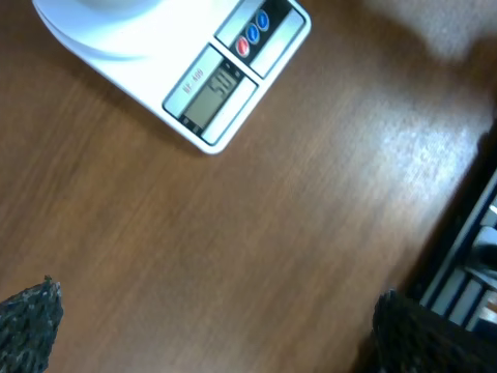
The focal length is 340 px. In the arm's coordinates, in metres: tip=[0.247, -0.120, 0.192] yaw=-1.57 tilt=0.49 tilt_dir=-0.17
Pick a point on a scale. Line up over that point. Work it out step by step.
Scale: pixel (194, 55)
Spot straight below the gripper: (201, 229)
Error right in the image ~ -0.009 m
Error up in the image ~ 0.145 m
Image right, in the arm's axes = (cos(yaw), sin(yaw)) = (cos(-1.57), sin(-1.57)) = (0.001, -1.000)
Image up, in the arm's axes = (-sin(yaw), cos(yaw)) = (1.000, 0.001)
Move = error right * image right + error up * image up = -0.009 * (0.001, -1.000) + 0.145 * (1.000, 0.001) = (0.145, 0.009) m
Target = tip + move = (0.247, -0.120) + (0.145, 0.009) = (0.392, -0.111) m
Distance to move = sqrt(0.145**2 + 0.009**2) = 0.145 m
Lined up already (within 0.02 m)? 0.145 >= 0.02, so no
